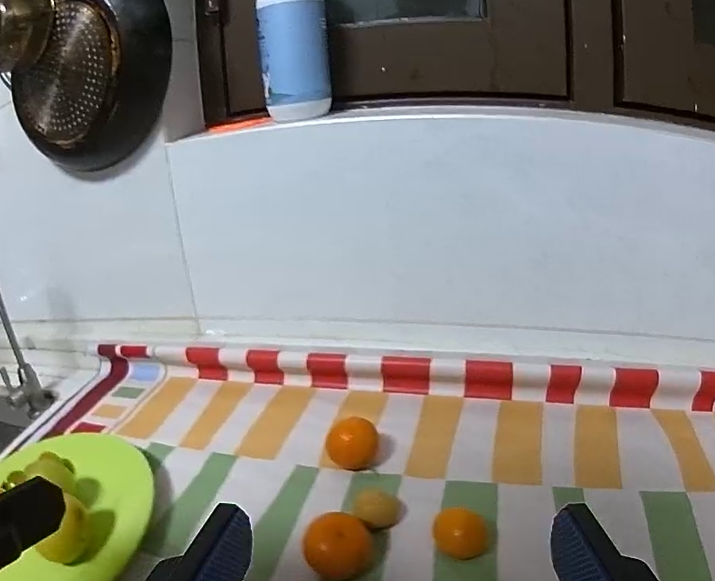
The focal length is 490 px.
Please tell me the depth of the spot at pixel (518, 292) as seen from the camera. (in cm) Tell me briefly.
It's 41 cm away.
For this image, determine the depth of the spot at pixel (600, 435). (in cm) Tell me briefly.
Approximately 36 cm.
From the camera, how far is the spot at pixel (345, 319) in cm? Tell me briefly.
Around 46 cm.
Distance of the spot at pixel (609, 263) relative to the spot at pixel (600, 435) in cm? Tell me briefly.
Roughly 15 cm.
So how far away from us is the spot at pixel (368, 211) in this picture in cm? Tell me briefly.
42 cm or so.
